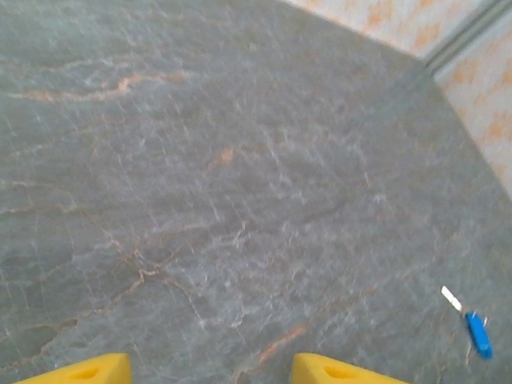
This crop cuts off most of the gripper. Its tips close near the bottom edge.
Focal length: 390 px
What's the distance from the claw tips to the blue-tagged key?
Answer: 43.0 centimetres.
